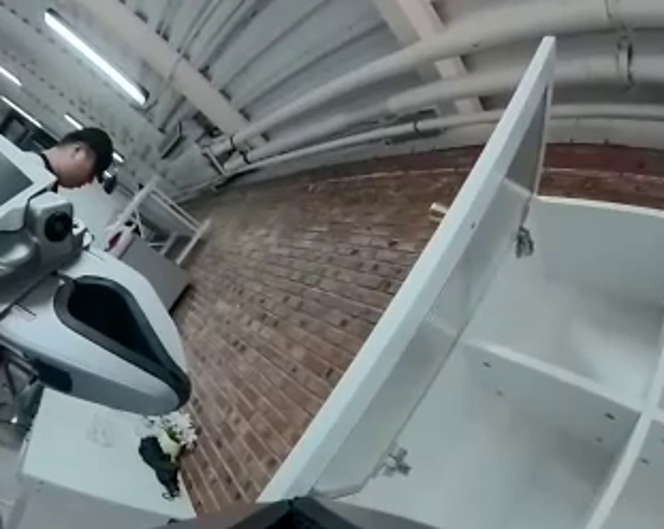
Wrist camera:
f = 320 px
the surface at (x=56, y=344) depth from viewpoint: 5.0 in
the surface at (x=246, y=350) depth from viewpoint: 53.6 in
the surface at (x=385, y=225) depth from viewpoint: 52.7 in
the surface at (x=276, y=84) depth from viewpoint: 88.4 in
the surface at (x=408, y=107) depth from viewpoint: 52.4 in
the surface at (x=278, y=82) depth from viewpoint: 87.4 in
